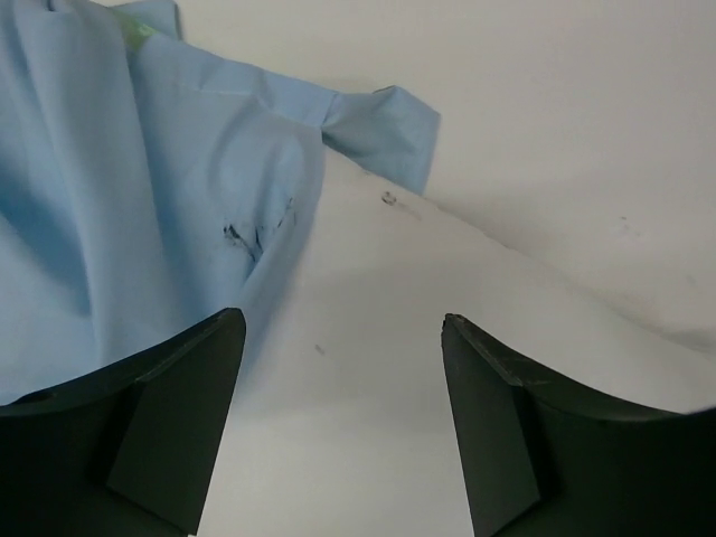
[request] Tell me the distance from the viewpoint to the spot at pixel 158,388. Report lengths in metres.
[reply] 0.088 m
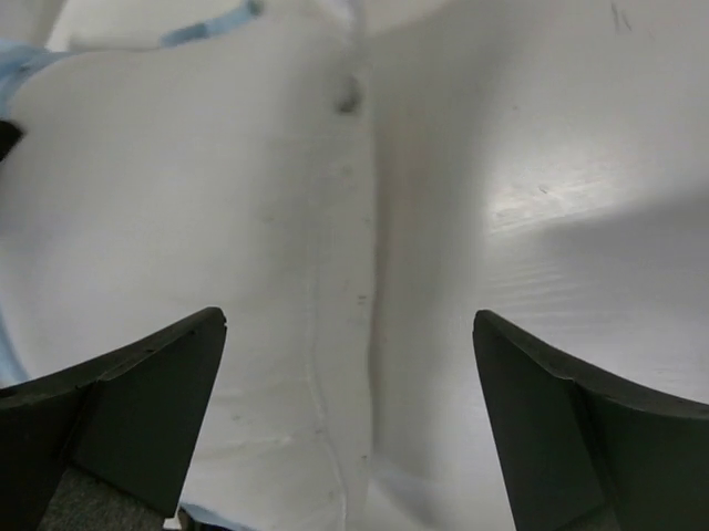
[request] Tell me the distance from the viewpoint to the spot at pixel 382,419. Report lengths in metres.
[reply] 0.339 m
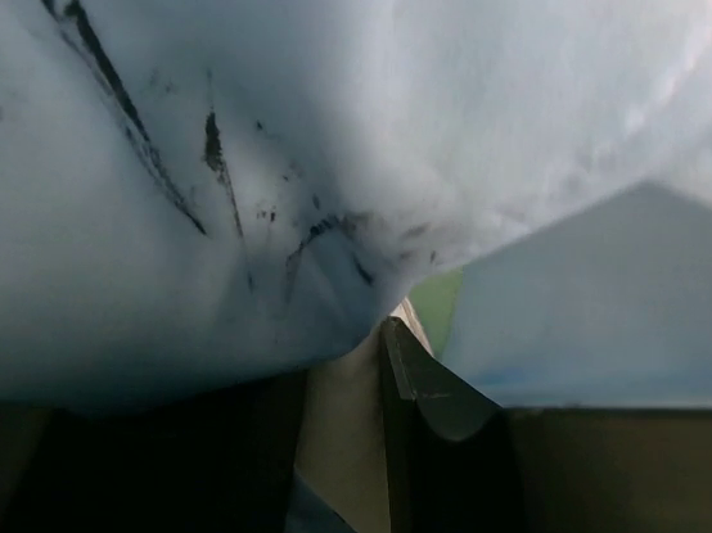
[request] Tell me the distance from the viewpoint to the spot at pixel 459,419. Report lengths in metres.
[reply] 0.074 m
